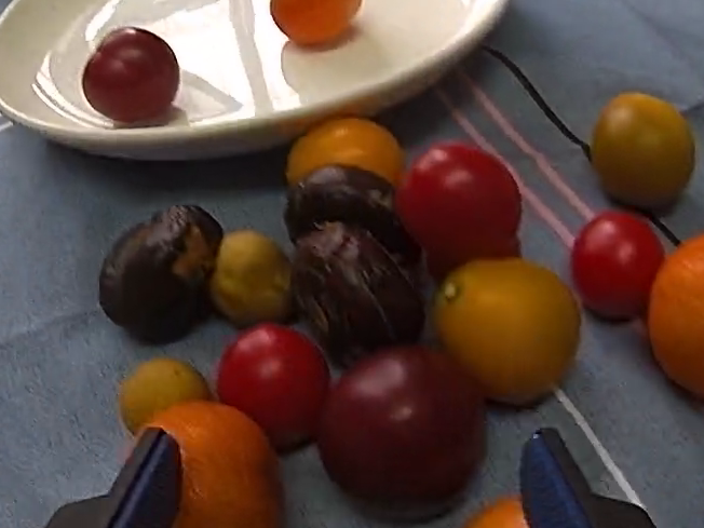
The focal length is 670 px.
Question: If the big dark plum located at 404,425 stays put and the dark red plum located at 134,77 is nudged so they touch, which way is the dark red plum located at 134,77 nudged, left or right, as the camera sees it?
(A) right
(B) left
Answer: A

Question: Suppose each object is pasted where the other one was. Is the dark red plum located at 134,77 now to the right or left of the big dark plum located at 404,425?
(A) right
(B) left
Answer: A

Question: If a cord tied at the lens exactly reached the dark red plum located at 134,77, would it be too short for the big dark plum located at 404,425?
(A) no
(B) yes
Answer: A

